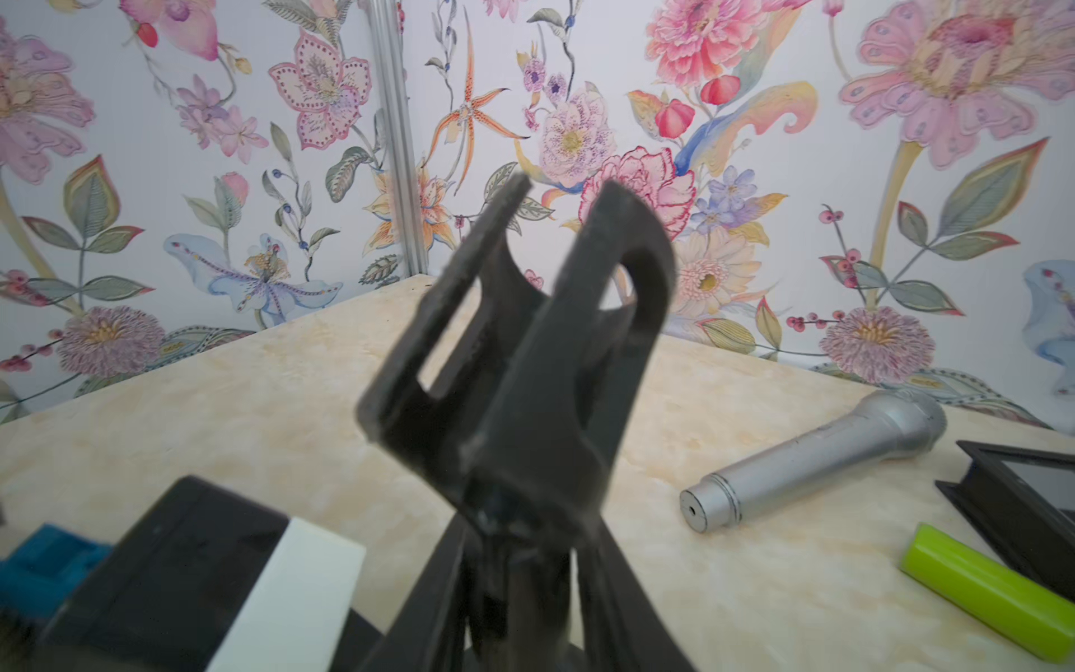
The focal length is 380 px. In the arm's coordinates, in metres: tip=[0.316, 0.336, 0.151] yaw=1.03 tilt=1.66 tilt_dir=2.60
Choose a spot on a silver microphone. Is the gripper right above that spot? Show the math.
Silver microphone: pixel (893, 425)
Going straight down, the gripper lands at: (527, 536)
Gap right in the image ≈ 0.279 m
Gap up in the image ≈ 0.173 m
Image right, in the arm's axes = (cos(yaw), sin(yaw)) = (cos(1.03), sin(1.03)) = (0.515, 0.857)
Image up, in the arm's axes = (-sin(yaw), cos(yaw)) = (-0.857, 0.515)
Move = gap right × image right + gap up × image up = 0.279 × (0.515, 0.857) + 0.173 × (-0.857, 0.515) = (-0.005, 0.328) m
Goal = tip + move = (0.316, 0.336) + (-0.005, 0.328) = (0.311, 0.664) m
Length of the move = √((-0.005)² + 0.328²) = 0.328 m
Lined up (within 0.02 m)? 0.328 ≥ 0.02, so no
